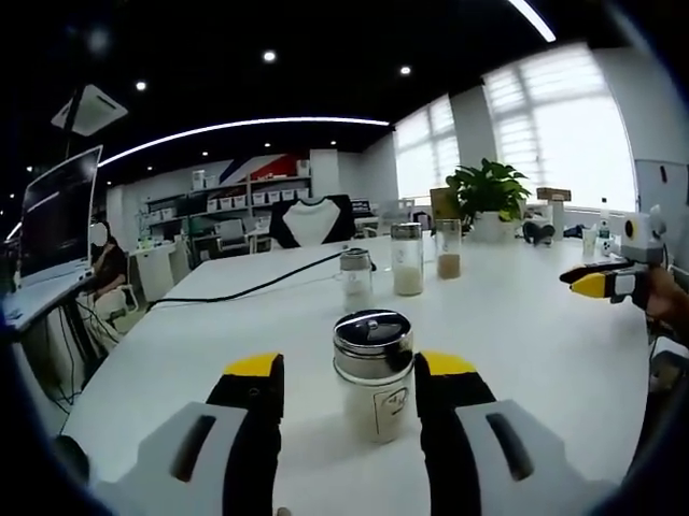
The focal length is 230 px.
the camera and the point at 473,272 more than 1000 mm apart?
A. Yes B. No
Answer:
B
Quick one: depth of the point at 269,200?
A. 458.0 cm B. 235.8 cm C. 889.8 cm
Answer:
A
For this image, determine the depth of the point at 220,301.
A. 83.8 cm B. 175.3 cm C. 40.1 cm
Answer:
C
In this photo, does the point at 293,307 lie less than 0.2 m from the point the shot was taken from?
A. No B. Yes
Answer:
A
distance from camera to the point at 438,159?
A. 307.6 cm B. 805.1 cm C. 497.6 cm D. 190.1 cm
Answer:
A
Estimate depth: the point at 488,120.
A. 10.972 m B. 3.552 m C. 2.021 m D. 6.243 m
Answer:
C
